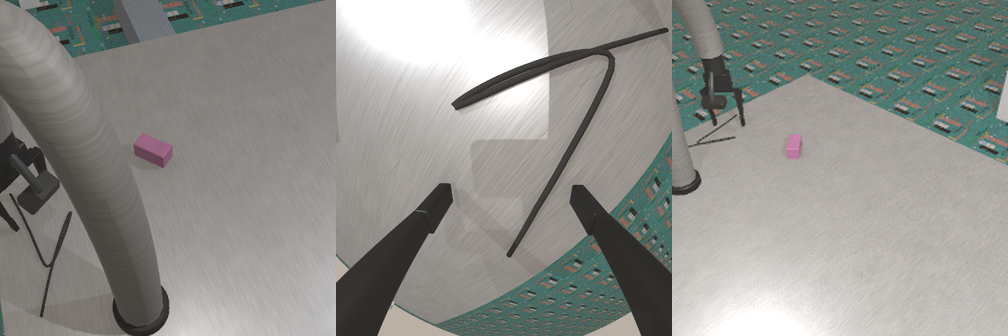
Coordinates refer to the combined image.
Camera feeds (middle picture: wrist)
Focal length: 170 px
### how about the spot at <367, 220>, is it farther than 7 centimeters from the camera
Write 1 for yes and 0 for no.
1

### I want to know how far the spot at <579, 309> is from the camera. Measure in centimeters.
169.7

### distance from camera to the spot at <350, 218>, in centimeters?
15.0

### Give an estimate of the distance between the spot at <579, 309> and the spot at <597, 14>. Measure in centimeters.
295.9

